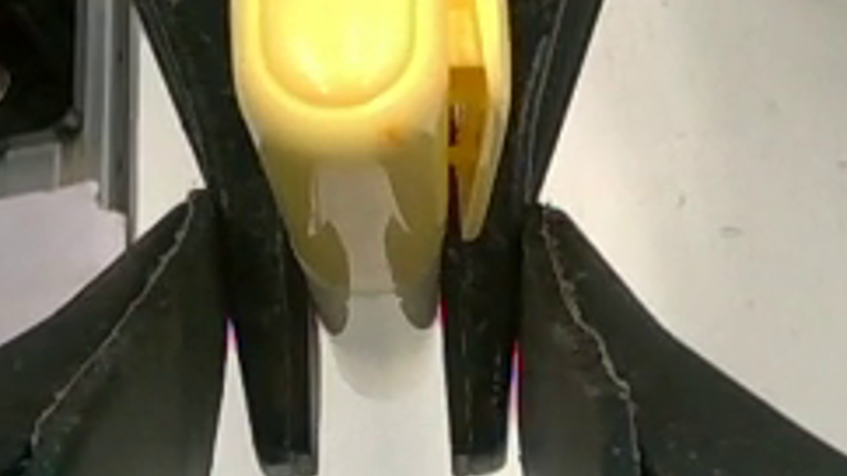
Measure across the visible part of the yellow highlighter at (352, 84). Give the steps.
Physical size: about 1.9 cm
Opposite edges: (238, 93), (507, 72)
Size in pixels = sqrt((507 - 238)^2 + (93 - 72)^2) = 270 px
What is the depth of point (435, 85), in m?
0.088
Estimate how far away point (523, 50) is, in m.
0.139
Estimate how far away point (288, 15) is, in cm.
8.7
